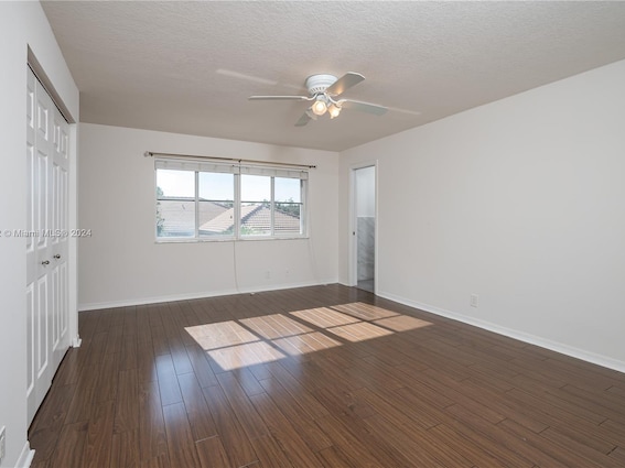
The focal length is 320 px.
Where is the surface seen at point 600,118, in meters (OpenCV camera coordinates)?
(2.41, -0.97, 2.75)

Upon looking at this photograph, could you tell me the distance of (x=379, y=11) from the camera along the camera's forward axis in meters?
1.97

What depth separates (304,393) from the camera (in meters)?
2.25

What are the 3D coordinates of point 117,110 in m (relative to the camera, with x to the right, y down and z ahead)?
(-2.27, -1.44, 3.66)

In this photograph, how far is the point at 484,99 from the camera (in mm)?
3433

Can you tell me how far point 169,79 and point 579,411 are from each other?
4.01 metres

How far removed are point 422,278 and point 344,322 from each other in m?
1.33

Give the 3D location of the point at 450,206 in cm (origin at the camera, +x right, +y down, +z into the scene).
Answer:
(170, -34, 402)

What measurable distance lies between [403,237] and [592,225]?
7.13 ft

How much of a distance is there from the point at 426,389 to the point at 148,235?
13.2 feet

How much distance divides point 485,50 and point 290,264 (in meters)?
4.14

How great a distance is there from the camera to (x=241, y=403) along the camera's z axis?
2112 millimetres

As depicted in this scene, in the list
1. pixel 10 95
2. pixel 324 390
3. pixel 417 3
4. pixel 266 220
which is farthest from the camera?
pixel 266 220

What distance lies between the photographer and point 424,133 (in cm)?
431

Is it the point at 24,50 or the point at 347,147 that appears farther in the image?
the point at 347,147

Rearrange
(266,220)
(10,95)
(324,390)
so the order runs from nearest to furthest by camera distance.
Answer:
(10,95) → (324,390) → (266,220)

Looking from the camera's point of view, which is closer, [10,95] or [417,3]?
[10,95]

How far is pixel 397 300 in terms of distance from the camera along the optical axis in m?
4.81

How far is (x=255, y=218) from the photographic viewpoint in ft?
17.7

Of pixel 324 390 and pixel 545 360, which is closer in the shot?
pixel 324 390

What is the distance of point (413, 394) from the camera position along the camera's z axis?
227 cm

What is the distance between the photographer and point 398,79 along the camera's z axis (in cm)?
292

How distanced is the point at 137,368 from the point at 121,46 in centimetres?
249
